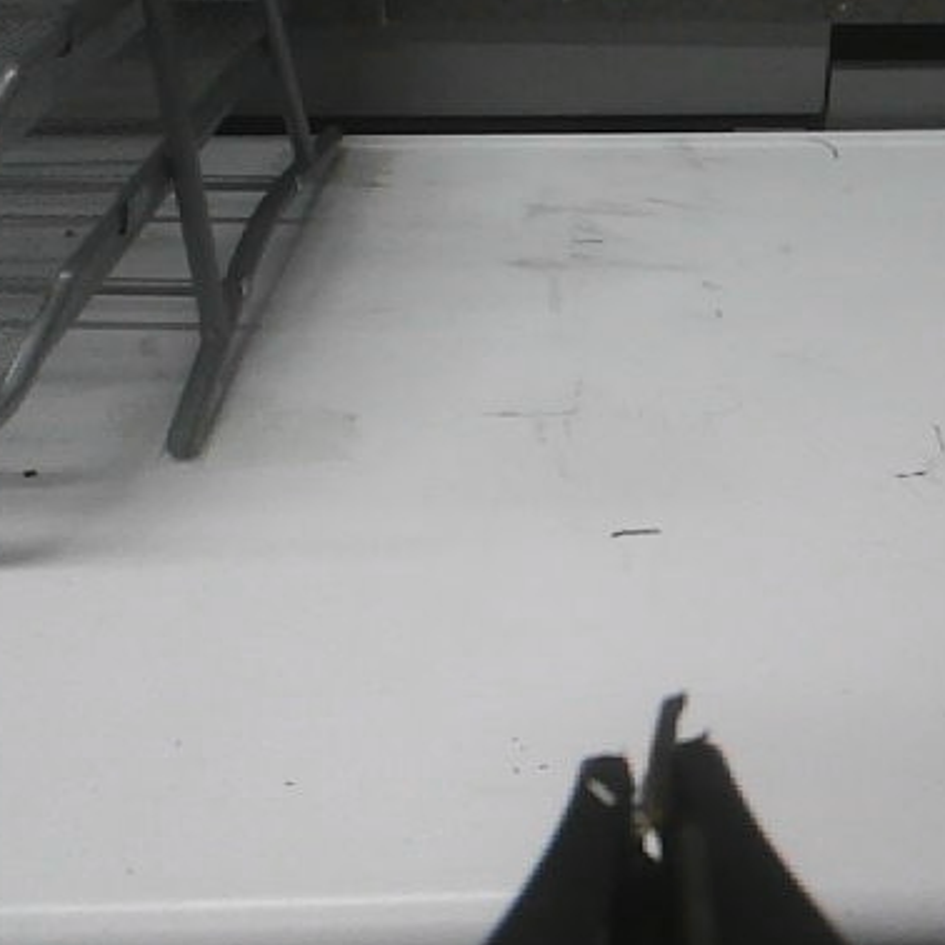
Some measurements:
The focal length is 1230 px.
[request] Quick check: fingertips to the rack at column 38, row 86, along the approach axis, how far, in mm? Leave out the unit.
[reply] 269
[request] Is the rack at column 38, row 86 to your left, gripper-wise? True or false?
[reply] True.
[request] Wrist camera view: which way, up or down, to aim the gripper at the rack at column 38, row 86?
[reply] up
